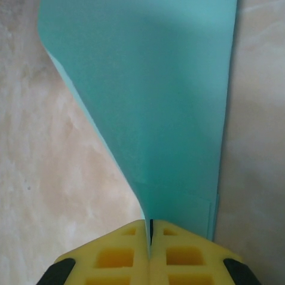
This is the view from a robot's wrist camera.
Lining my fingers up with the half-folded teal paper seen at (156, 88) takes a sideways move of 0.2 cm to the right.
